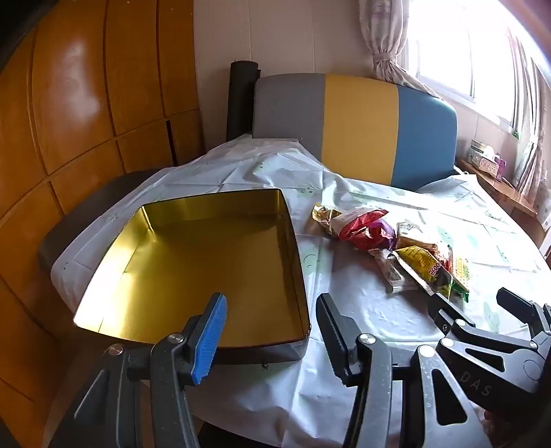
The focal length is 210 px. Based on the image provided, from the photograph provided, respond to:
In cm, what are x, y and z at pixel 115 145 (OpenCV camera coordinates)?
(-71.5, -44.0, 71.0)

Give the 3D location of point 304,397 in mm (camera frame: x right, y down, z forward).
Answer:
(32, 148, 159)

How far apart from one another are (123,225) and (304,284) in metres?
0.43

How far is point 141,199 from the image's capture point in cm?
49.7

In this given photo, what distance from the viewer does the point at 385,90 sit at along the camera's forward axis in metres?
0.73

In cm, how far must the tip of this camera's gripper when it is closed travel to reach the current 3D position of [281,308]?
11.8

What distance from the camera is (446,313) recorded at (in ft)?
0.34

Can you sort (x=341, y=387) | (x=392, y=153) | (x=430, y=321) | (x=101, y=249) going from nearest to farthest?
(x=341, y=387) → (x=430, y=321) → (x=101, y=249) → (x=392, y=153)

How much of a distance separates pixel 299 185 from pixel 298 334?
0.35m

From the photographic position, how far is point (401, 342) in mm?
187

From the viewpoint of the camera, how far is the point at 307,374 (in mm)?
177

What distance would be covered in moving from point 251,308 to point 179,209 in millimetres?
245

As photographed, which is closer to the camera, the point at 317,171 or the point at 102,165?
the point at 317,171

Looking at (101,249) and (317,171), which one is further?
(317,171)

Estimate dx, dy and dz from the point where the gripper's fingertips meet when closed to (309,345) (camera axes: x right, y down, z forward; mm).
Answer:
(41, 76, 71)

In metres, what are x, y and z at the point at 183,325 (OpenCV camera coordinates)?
(-0.105, 0.101, 0.223)

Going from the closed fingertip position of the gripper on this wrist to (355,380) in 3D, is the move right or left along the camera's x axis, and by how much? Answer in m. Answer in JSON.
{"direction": "right", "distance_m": 0.032}

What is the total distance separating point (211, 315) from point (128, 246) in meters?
0.31

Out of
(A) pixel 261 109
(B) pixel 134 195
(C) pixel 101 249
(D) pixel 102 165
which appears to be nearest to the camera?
(C) pixel 101 249

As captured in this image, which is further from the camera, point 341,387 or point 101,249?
point 101,249

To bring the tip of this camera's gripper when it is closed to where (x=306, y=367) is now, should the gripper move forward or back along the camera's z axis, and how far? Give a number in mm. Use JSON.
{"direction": "forward", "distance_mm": 52}

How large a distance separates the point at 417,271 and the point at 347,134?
2.857 feet

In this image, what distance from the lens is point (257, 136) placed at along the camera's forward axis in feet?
3.38

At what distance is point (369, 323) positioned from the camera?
8.35 inches

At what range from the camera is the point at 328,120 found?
883 millimetres

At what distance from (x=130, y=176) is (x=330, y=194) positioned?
29.56 inches

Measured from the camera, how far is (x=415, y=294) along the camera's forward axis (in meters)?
0.23
